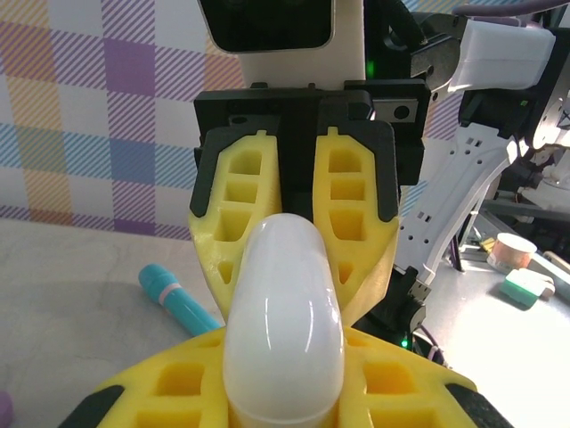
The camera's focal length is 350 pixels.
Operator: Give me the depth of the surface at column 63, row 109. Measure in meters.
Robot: About 0.650 m.
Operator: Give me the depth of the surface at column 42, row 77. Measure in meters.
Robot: About 0.625 m.
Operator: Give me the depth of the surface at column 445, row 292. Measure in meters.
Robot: About 0.661 m.
